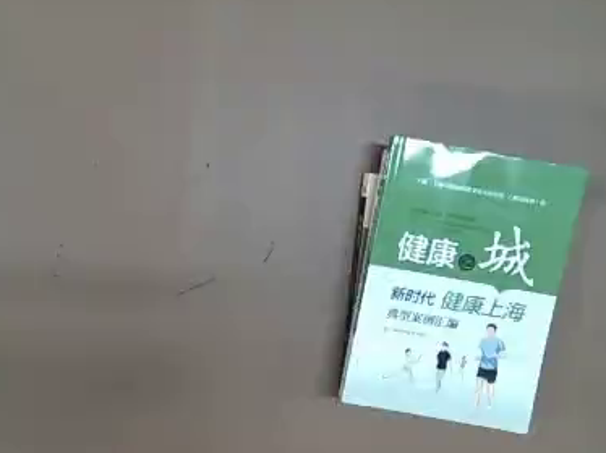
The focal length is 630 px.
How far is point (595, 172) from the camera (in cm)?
58.0
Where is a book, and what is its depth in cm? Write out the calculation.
Location: (473, 225)
Opposite edges: (437, 418), (485, 152)
Apparent size = sqrt((485 - 437)^2 + (418 - 152)^2) = 270 px
Actual size ≈ 24.0 cm
Distance = focal length * actual size / apparent size = 630 * 24.0 / 270 = 56.0 cm
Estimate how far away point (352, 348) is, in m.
0.563
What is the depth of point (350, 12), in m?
0.560
